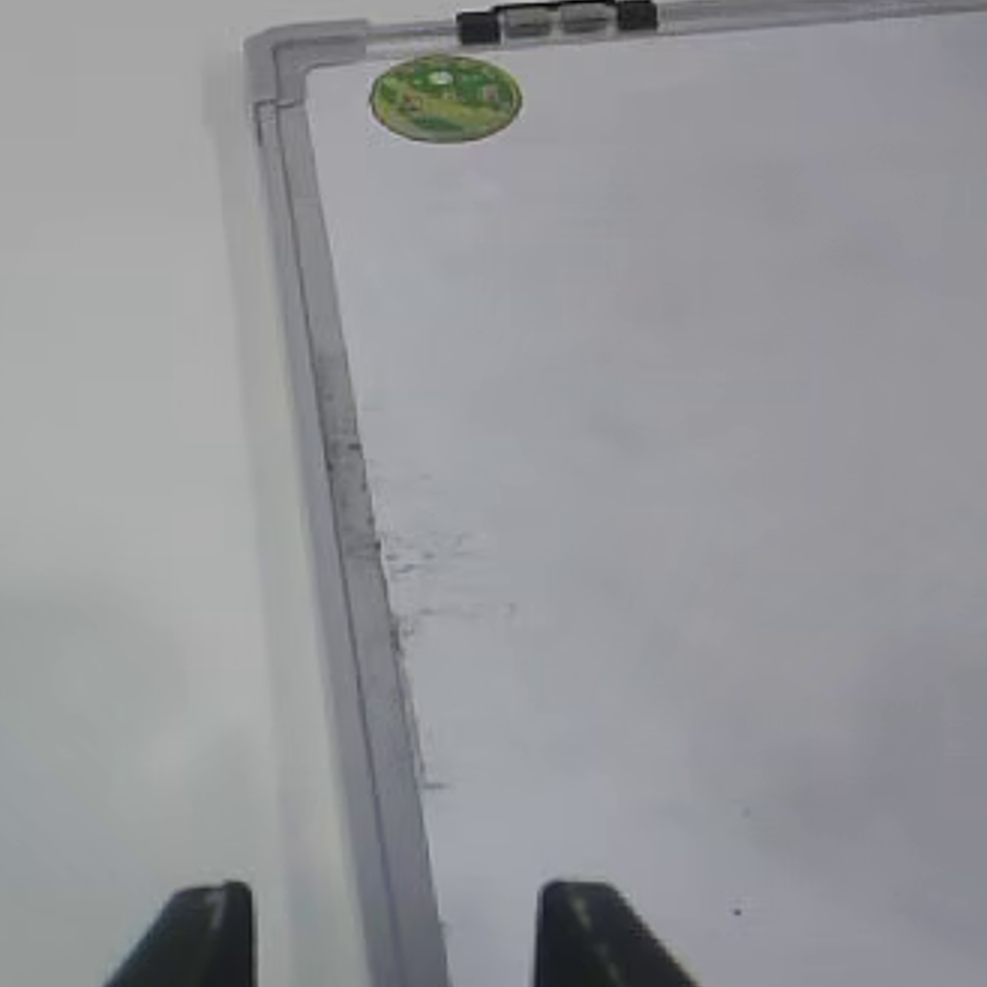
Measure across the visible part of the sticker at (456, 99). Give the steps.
True size ≈ 5.3 cm
Edge pixels: (373, 99), (520, 99)
Size in pixels = 520 − 373 = 147 px
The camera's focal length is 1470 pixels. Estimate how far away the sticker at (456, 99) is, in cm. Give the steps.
Distance from the camera = focal length × true size / size in pixels = 1470 × 5.3 / 147 = 53.0 cm
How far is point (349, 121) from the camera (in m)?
0.529
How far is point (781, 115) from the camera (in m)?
0.526
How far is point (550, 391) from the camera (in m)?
0.442
